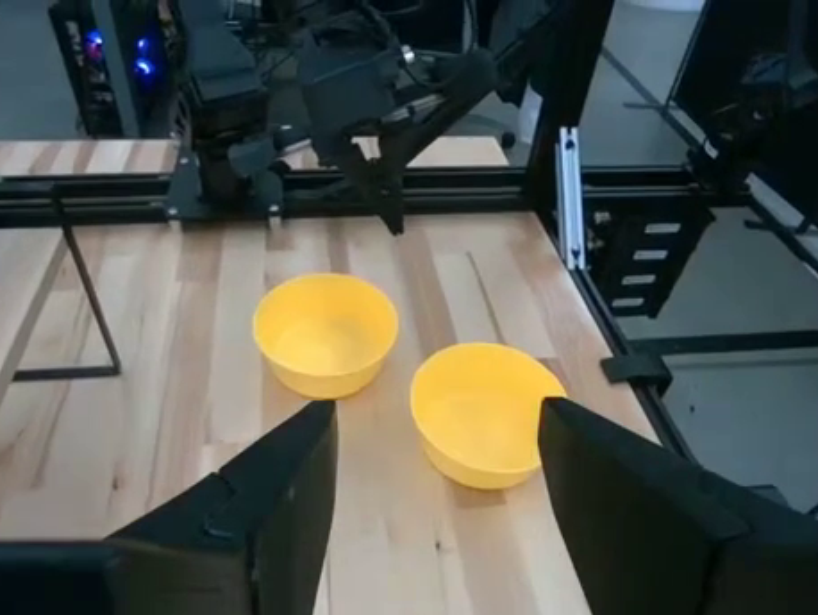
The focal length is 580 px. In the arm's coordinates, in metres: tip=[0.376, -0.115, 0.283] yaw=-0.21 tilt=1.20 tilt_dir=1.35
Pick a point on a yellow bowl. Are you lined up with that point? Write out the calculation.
Yellow bowl: pixel (481, 385)
Going straight down, the gripper lands: below the picture
Gap right in the picture ≈ 0.067 m
Gap up in the picture ≈ 0.262 m
Picture right, in the arm's axes = (cos(yaw), sin(yaw)) = (cos(-0.21), sin(-0.21)) = (0.978, -0.208)
Picture up, in the arm's axes = (-sin(yaw), cos(yaw)) = (0.208, 0.978)
Move = gap right * picture right + gap up * picture up = 0.067 * (0.978, -0.208) + 0.262 * (0.208, 0.978) = (0.120, 0.242) m
Target = tip + move = (0.376, -0.115) + (0.120, 0.242) = (0.496, 0.127) m
Distance to move = sqrt(0.120^2 + 0.242^2) = 0.270 m
Lined up (within 0.02 m)? 0.270 >= 0.02, so no
